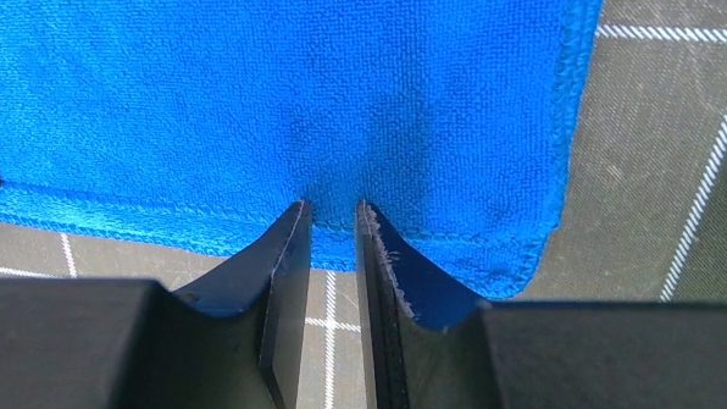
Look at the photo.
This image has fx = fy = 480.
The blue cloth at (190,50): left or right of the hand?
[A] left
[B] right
[A] left
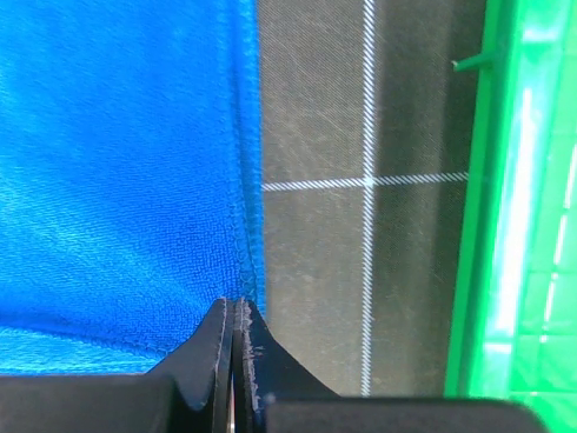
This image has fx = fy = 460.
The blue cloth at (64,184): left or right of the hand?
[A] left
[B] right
[A] left
